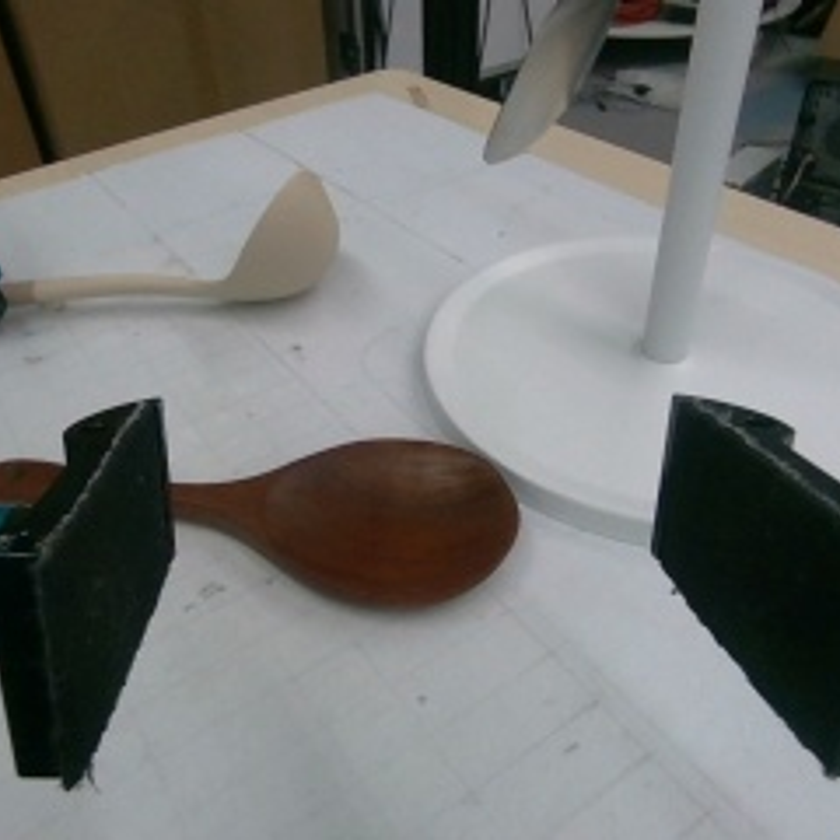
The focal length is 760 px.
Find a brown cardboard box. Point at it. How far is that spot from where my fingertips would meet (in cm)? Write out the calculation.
Where the fingertips would meet: pixel (397, 463), depth ≈ 11.2 cm
Brown cardboard box: pixel (141, 64), depth ≈ 178.3 cm
Ahead = object depth - fingertip depth = 178.3 - 11.2 = 167.1 cm
Right of the fingertips ≈ -46.8 cm
Down from the fingertips ≈ -83.9 cm
Distance = sqrt(ahead^2 + right^2 + down^2) = sqrt(167.1^2 + (-46.8)^2 + (-83.9)^2) = 192.7 cm
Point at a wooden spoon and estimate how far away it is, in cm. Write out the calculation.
Pixel: (383, 516)
Edges: (211, 525), (516, 525)
Size in pixels = 516 - 211 = 305 px
Actual size ≈ 11.0 cm
Depth = focal length * actual size / size in pixels = 760 * 11.0 / 305 = 27.4 cm
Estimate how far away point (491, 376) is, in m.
0.33
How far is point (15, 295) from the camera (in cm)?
41.5
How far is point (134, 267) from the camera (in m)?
0.46
